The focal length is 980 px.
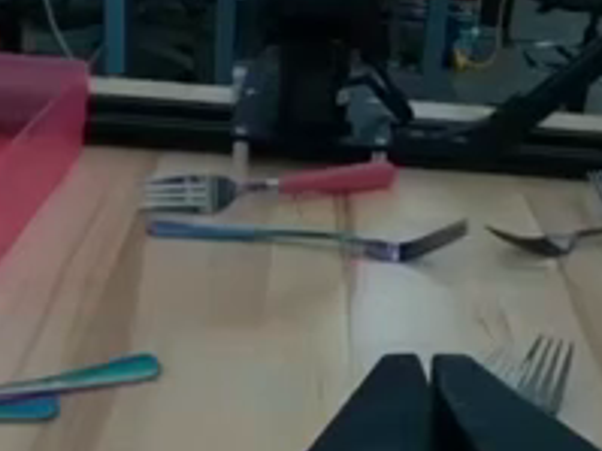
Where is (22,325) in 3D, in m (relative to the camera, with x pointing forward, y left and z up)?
(0.521, 0.145, -0.053)

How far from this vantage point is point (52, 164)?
67.3 centimetres

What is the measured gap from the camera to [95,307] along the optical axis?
0.542 meters

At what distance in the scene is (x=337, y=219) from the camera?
67.0cm

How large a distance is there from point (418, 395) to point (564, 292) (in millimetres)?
526

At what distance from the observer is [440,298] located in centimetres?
57.7

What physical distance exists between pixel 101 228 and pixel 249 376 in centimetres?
19.3

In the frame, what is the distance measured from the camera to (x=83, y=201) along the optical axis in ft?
2.203

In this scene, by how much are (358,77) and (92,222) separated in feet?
0.817

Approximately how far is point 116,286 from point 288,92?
25.9 centimetres

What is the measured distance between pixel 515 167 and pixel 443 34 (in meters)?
2.795

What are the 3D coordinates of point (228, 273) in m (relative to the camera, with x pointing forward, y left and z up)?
(0.590, 0.042, -0.029)

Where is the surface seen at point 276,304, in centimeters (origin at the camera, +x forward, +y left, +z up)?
(55.8, 1.3, -4.5)

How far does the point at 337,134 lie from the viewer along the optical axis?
30.14 inches

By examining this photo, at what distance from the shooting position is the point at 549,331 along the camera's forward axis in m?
0.546

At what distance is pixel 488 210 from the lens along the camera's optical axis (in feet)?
2.307

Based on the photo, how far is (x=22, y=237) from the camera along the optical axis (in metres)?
0.616
